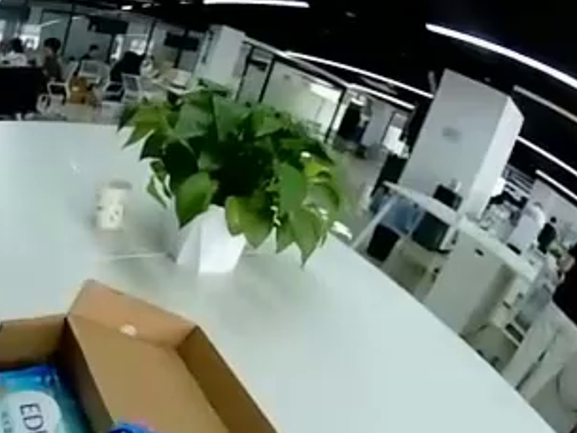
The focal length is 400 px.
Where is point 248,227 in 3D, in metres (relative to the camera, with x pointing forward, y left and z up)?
(0.578, 0.057, -0.017)

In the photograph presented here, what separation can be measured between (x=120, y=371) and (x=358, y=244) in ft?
12.380

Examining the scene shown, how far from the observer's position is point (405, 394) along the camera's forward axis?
0.568 meters

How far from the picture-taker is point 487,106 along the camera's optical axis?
486.3 centimetres

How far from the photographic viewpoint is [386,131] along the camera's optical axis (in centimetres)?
615.5

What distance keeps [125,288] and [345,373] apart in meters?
0.346

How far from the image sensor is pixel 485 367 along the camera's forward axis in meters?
0.796

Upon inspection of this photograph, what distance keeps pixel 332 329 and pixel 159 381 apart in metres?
0.378

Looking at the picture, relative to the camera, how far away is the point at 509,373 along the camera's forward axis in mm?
2318

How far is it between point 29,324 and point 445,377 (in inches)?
27.16

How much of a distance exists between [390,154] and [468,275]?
3172mm

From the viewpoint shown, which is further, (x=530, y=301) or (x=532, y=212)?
(x=532, y=212)

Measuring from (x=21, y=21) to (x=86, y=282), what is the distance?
6.765 metres

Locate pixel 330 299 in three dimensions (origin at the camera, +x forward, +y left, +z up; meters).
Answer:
(0.770, -0.083, -0.159)

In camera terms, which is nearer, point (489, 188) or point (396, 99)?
point (489, 188)

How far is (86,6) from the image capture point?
5.372 meters

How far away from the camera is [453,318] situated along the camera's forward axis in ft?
9.684

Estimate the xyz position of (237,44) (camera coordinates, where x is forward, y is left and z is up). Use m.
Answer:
(6.417, 0.705, 2.994)

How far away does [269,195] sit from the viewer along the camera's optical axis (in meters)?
0.590

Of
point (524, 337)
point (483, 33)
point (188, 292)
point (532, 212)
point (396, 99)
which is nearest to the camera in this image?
point (188, 292)

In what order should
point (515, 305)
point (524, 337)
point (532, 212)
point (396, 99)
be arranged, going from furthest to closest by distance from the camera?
point (396, 99), point (532, 212), point (515, 305), point (524, 337)

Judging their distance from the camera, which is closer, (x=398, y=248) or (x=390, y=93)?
(x=398, y=248)

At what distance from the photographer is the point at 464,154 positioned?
5037mm
